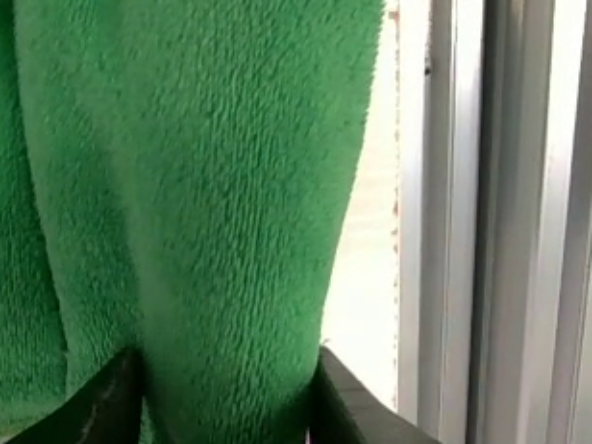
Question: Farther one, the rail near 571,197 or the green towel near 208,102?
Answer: rail

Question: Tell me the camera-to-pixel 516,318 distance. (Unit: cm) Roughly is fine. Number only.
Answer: 23

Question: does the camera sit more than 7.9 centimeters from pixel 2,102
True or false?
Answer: True

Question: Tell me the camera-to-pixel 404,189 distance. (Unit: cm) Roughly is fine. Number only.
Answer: 21

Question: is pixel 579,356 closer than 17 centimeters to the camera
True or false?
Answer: False

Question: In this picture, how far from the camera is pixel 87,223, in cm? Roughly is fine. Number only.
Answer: 13

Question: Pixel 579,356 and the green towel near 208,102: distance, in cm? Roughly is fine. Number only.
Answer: 17

